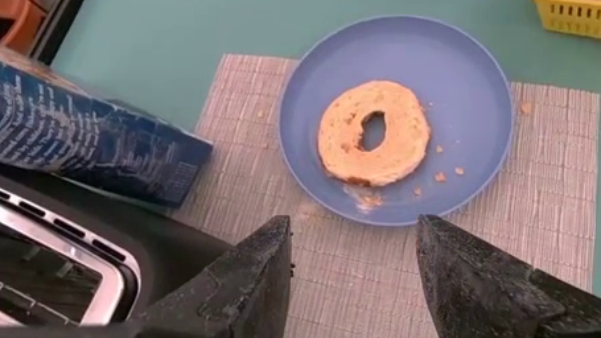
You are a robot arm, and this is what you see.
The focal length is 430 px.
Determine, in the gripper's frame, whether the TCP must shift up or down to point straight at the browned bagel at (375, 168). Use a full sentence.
For pointing at the browned bagel at (375, 168), the required vertical shift in the end effector's frame is down.
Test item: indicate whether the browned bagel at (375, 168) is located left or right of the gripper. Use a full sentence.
To line up with the browned bagel at (375, 168), the gripper must shift right.
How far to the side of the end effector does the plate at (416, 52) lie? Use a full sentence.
Relative to the jaws, the side-to-side position of the plate at (416, 52) is 7.4 centimeters to the right.
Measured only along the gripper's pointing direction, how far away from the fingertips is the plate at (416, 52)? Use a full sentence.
The along-axis distance from the fingertips to the plate at (416, 52) works out to 30.8 centimeters.
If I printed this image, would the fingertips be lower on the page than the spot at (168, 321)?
No.
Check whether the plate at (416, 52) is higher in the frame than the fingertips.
Yes.
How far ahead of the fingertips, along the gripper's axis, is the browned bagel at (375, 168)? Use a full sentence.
Measured along the approach axis, the fingertips are short of the browned bagel at (375, 168) by 23.0 centimeters.
